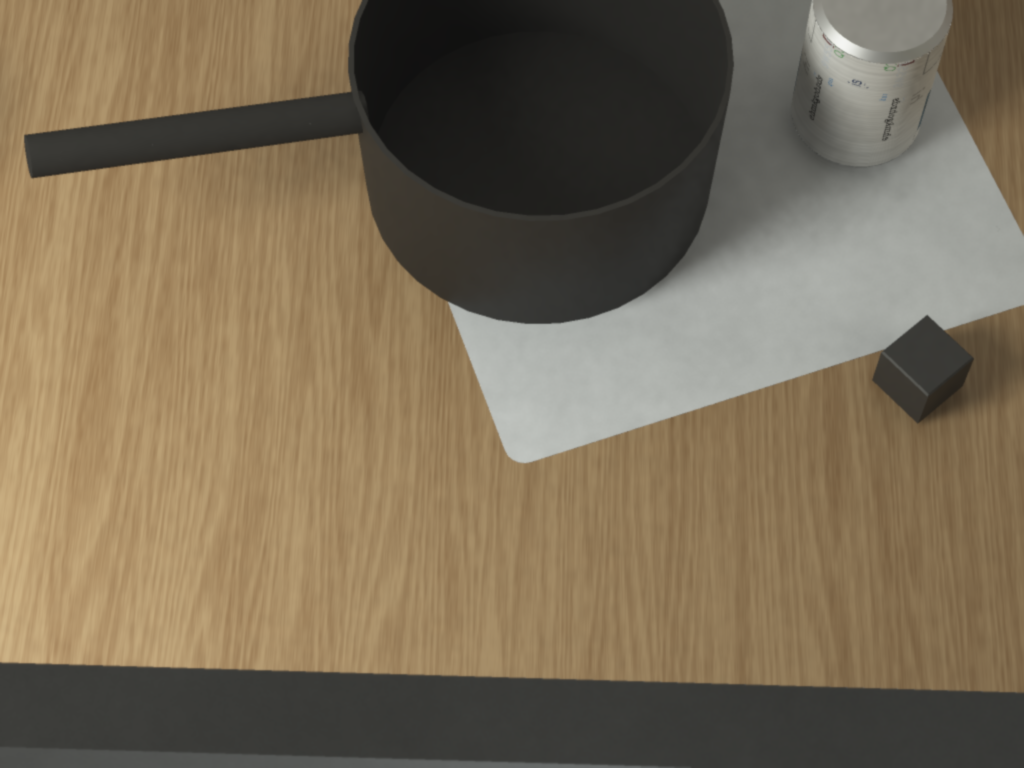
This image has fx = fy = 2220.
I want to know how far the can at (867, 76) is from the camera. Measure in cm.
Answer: 117.0 cm.
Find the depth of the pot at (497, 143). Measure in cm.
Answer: 125.5 cm.
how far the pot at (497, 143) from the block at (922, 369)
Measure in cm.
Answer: 27.5 cm.
